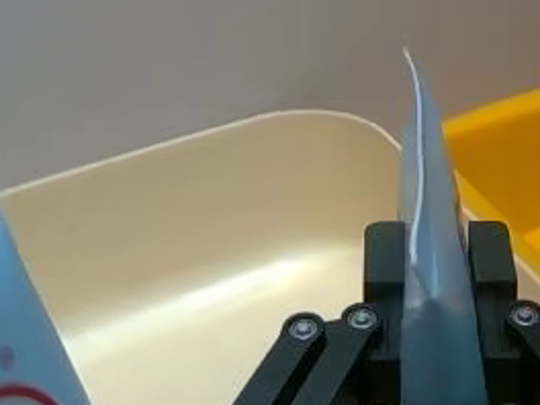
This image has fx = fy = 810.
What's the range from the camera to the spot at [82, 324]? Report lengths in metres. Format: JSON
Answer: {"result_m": 0.393}
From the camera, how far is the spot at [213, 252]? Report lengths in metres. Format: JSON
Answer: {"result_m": 0.399}
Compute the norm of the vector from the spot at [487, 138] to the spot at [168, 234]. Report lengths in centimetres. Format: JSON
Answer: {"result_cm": 15.3}
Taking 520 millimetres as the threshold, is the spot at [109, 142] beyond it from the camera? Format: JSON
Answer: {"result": false}
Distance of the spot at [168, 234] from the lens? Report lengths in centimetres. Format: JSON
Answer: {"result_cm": 39.0}
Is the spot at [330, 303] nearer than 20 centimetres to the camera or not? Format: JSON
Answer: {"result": false}
